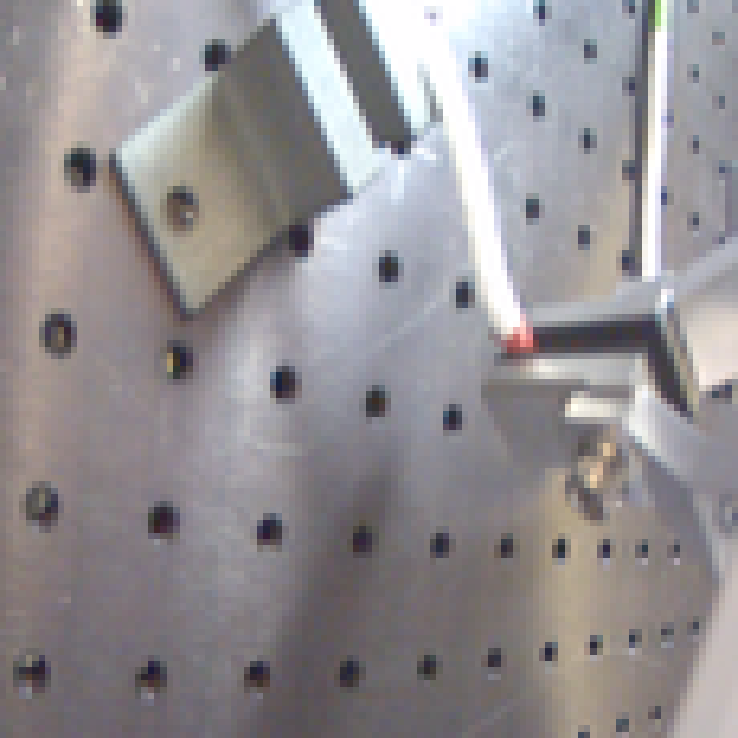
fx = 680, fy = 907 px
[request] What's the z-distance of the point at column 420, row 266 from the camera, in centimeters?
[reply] 16.6 centimeters
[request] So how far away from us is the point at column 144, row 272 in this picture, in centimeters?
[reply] 12.6 centimeters
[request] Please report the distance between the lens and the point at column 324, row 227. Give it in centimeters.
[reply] 15.0 centimeters
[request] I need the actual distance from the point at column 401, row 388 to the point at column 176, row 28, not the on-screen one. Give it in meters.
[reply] 0.081 meters
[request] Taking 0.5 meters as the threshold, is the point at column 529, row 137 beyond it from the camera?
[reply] no
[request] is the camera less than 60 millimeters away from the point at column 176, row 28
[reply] no
